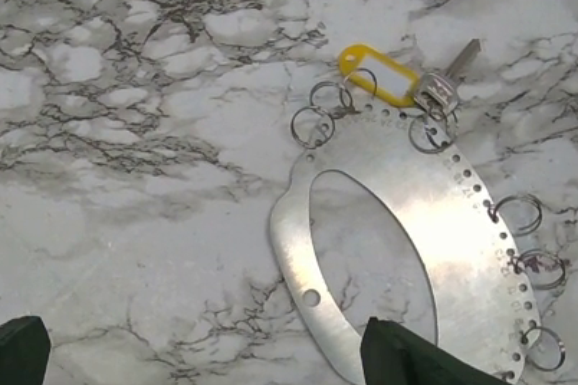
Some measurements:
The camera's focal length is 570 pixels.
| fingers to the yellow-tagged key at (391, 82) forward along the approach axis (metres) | 0.193 |
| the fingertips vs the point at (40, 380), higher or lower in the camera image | higher |
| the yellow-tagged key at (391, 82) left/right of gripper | right |
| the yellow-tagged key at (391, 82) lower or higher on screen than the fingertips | higher |
